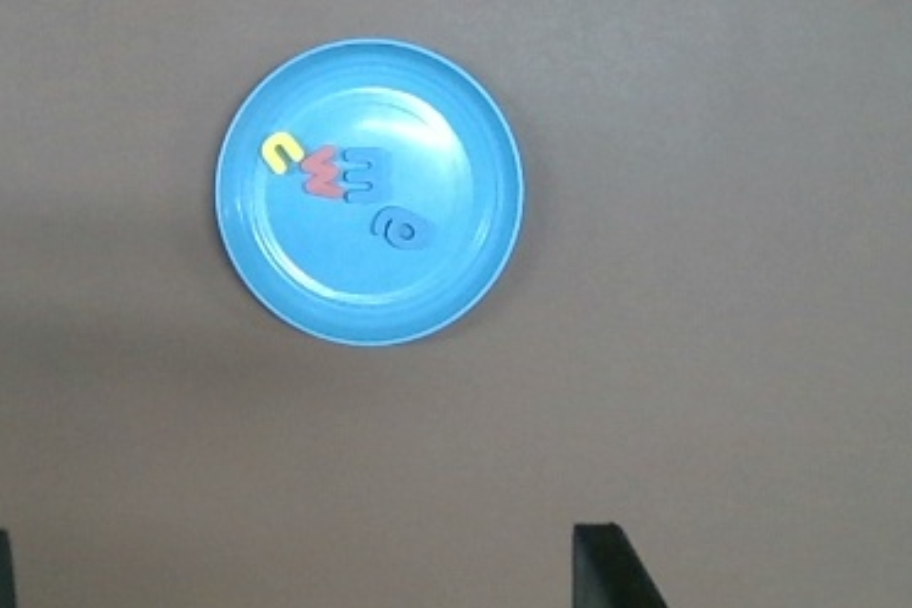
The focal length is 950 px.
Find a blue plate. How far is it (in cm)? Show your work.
Location: (378, 290)
Endpoints: (214, 192), (523, 192)
Size in pixels = 523 − 214 = 309 px
True size ≈ 19.8 cm
Distance from the camera = focal length × true size ÷ size in pixels = 950 × 19.8 ÷ 309 = 60.9 cm
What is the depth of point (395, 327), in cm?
61.8
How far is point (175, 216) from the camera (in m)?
0.636
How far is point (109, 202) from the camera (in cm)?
63.6
